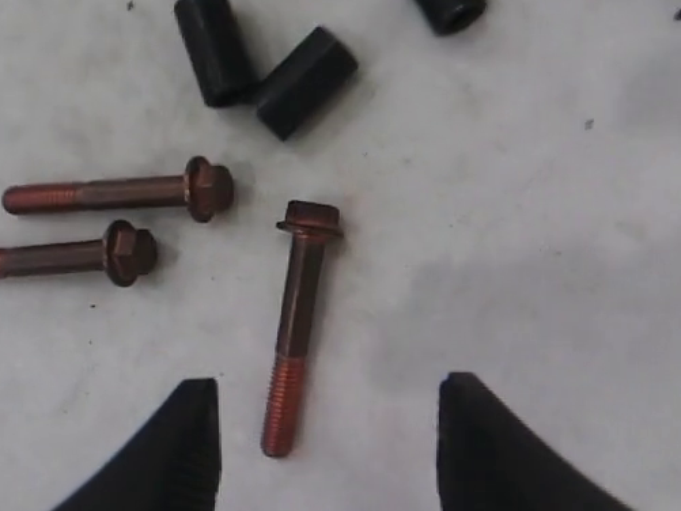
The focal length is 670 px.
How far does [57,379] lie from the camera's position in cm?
20.3

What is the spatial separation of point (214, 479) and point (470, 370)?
0.311 feet

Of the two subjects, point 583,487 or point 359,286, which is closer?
point 583,487

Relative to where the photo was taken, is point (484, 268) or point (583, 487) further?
point (484, 268)

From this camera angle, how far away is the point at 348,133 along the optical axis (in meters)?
0.20

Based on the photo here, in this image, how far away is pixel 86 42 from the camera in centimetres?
20.4

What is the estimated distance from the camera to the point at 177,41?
20.1 centimetres

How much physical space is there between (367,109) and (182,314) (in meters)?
0.08

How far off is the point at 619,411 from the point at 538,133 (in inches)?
3.13

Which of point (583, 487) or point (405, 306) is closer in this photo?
point (583, 487)

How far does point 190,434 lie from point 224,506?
11.0 cm

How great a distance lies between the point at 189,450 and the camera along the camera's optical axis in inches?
3.84

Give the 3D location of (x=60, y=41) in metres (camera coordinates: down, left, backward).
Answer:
(-0.067, 0.088, -0.205)

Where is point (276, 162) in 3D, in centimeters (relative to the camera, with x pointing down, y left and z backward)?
(-2.8, 1.9, -19.8)

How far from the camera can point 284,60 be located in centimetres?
19.0

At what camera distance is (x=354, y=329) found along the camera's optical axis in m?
0.20

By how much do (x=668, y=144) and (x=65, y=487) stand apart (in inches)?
7.89

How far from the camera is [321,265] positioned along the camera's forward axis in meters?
0.19

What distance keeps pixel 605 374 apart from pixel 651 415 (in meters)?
0.02

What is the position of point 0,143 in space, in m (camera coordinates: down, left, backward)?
(-0.035, 0.106, -0.206)

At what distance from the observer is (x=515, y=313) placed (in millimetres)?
191
